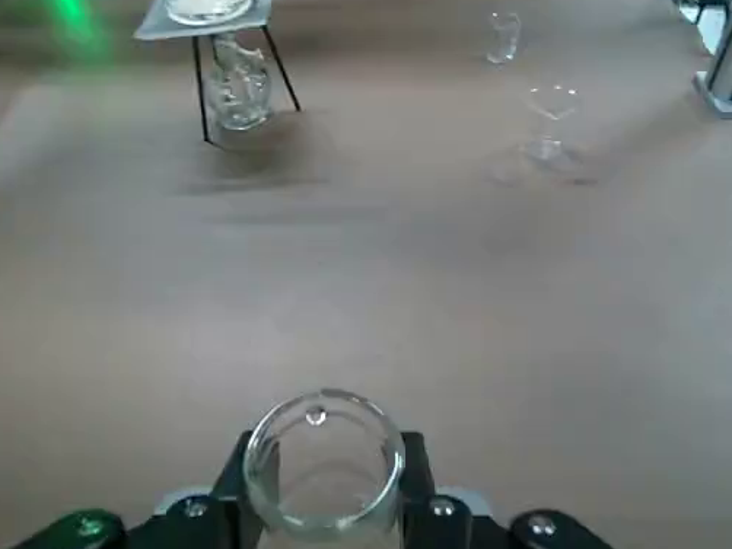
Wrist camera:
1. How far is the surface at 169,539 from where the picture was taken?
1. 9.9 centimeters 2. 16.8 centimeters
1
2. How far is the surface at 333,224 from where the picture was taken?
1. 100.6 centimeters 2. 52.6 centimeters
2
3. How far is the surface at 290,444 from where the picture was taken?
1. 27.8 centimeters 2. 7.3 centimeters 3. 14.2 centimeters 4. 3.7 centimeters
3
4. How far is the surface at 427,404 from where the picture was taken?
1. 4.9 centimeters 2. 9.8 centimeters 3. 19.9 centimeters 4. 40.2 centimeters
4
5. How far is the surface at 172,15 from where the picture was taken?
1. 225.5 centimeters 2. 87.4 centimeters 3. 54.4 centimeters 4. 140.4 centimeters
3
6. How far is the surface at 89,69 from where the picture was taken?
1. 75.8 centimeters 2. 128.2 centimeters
1
